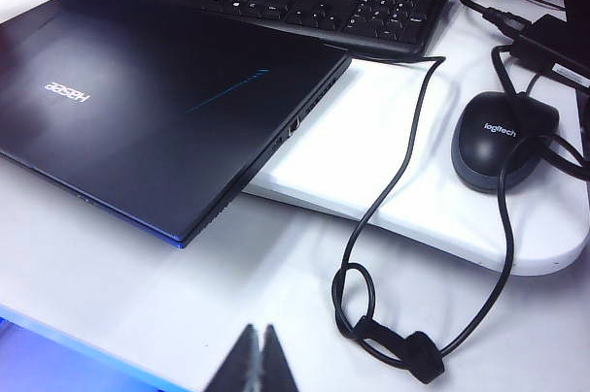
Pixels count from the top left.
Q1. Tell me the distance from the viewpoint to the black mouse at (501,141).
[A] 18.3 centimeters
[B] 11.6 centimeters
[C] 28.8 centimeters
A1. [C]

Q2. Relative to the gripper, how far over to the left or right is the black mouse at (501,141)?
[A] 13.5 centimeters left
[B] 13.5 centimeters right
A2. [B]

